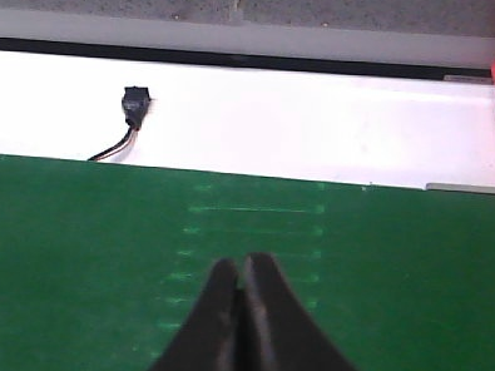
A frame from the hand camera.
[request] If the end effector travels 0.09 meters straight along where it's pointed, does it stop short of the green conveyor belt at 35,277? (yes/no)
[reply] yes
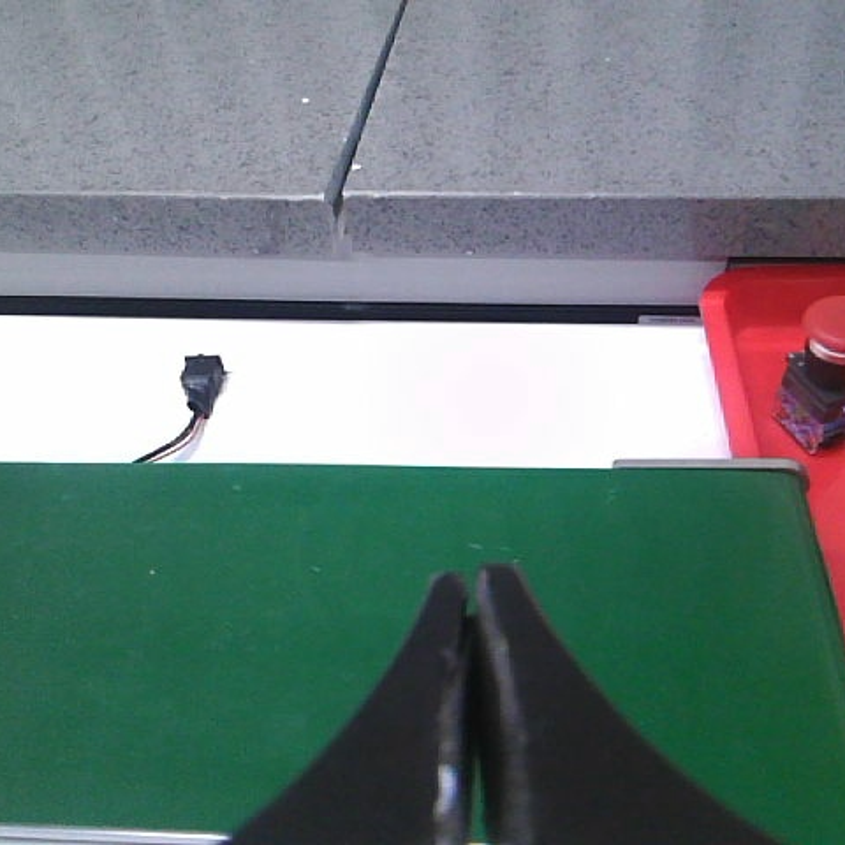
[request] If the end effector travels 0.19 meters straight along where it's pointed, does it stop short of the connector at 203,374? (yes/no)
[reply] yes
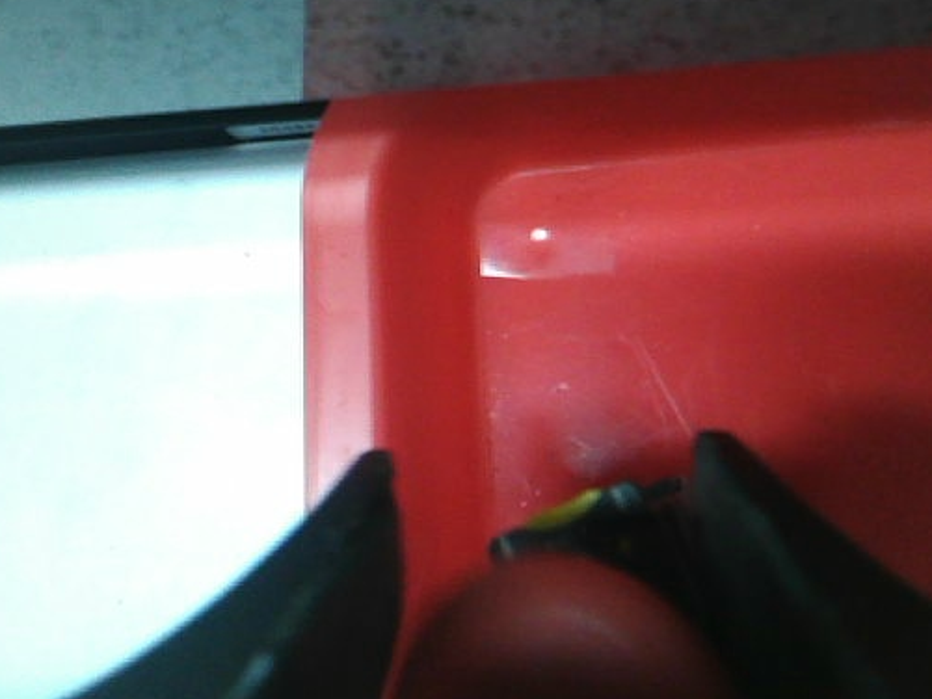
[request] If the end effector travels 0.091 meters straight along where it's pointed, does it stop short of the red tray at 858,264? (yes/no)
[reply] no
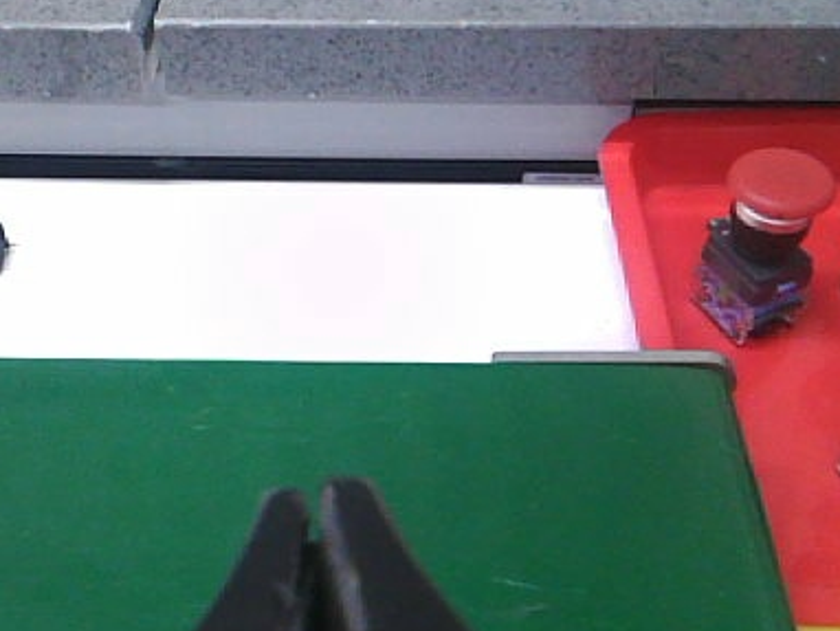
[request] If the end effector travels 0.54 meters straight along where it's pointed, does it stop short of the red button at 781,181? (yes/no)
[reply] no
